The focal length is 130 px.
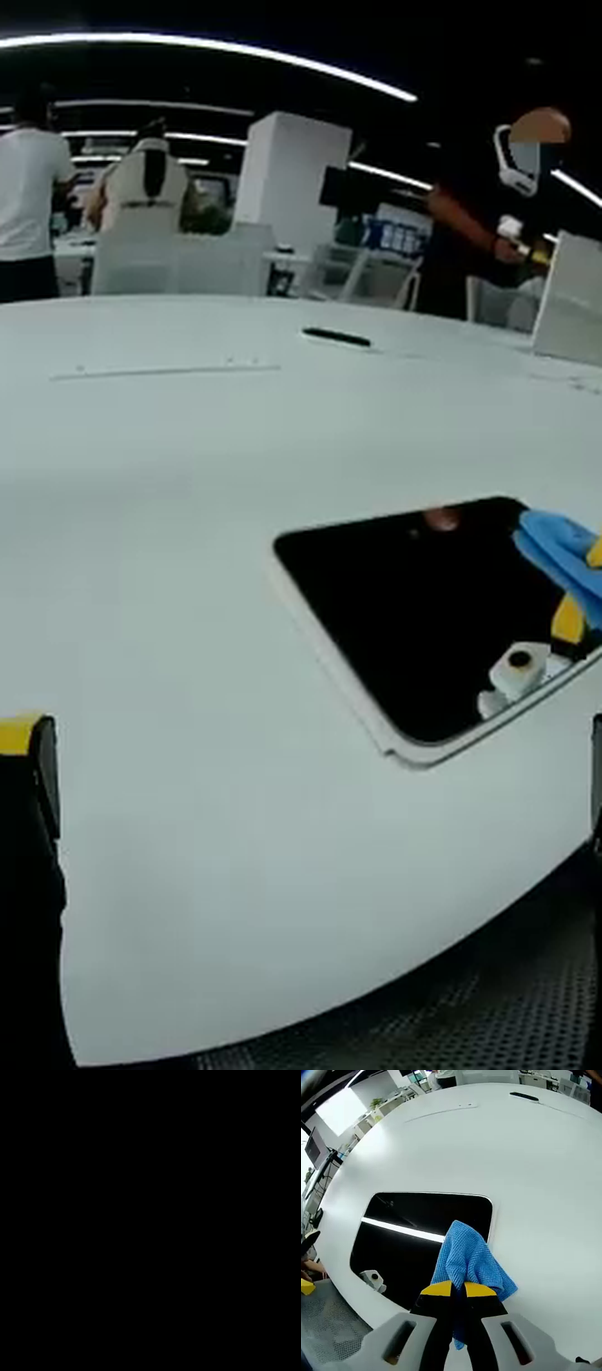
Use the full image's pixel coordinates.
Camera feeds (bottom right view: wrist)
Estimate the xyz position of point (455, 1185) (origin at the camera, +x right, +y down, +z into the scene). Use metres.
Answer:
(0.006, -0.051, 0.184)

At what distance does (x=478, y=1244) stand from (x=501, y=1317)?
0.070 metres

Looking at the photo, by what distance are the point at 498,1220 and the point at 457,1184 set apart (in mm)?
78

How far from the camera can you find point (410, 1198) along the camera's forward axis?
19.3 centimetres

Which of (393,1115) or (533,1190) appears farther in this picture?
(393,1115)

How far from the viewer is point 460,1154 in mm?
210

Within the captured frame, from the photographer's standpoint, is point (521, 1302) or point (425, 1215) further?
point (425, 1215)

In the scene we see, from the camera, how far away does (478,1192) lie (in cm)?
16.7

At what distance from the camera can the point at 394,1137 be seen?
0.348 meters

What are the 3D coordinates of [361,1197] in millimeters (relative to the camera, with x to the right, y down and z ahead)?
(-215, -56, 259)

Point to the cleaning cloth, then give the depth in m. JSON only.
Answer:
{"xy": [470, 1261], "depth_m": 0.110}

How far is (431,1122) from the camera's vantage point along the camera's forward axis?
0.314m

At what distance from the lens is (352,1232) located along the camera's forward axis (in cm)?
22.3

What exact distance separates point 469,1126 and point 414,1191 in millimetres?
202

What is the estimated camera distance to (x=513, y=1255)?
0.414ft

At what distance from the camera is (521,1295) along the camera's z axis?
0.107 m

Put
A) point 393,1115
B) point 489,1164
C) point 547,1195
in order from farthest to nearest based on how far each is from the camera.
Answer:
point 393,1115, point 489,1164, point 547,1195

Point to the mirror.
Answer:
[416,1242]

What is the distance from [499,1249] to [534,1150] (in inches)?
7.14
